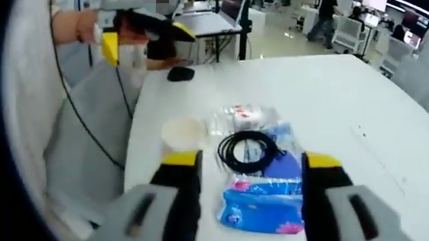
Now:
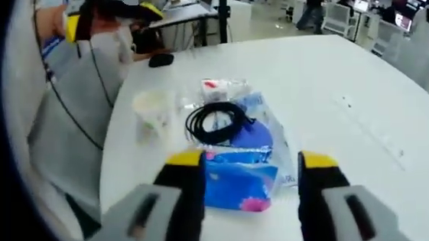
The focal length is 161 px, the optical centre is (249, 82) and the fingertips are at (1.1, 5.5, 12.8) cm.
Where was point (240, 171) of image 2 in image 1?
[275, 201]
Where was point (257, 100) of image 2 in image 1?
[285, 130]
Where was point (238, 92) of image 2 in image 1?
[267, 120]
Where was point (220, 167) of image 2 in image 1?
[256, 197]
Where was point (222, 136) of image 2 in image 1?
[256, 167]
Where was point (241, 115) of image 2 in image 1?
[273, 147]
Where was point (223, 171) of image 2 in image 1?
[259, 201]
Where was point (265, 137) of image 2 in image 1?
[294, 167]
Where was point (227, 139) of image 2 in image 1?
[260, 170]
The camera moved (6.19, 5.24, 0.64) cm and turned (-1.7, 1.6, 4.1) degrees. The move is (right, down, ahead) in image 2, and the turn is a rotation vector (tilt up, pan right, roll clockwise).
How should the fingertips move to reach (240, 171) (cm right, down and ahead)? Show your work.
In image 1: (275, 201)
Lens distortion: too large to triangulate
Depth by eye ≈ 18.2 cm
Right of the camera ≈ -1.2 cm
Down from the camera ≈ 11.3 cm
From the fingertips = (right, down, depth) − fingertips = (-1.2, 11.3, 18.2) − (1.1, 5.5, 12.8) = (-2.3, 5.8, 5.4) cm
Between the fingers? no
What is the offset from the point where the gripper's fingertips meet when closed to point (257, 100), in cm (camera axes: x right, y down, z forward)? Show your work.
In image 1: (285, 130)
Lens distortion: too large to triangulate
Depth by eye ≈ 34.1 cm
Right of the camera = (x − centre x) × depth / focal length = (257 − 249) × 34.1 / 161 = 1.7 cm
Down from the camera = (y − centre y) × depth / focal length = (100 − 82) × 34.1 / 161 = 3.8 cm
From the fingertips = (right, down, depth) − fingertips = (1.7, 3.8, 34.1) − (1.1, 5.5, 12.8) = (0.6, -1.7, 21.3) cm
Between the fingers? no
